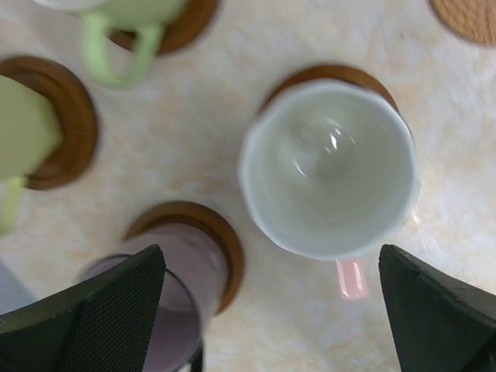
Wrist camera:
> What is the lateral distance, with direction, from the gripper tips to the tan woven coaster near <492, 21>?
The horizontal offset in the image from the tool tip to the tan woven coaster near <492, 21> is 14.8 cm right.
> Give the straight-line distance between the dark brown coaster near <185, 29> and the tool tip.
The gap from the gripper tips to the dark brown coaster near <185, 29> is around 20.1 cm.
> Estimate how much forward motion is left before the fingertips draw even with the tan woven coaster near <492, 21>.
Depth-wise, along the approach, the tan woven coaster near <492, 21> lies in front of the fingers by 17.3 cm.
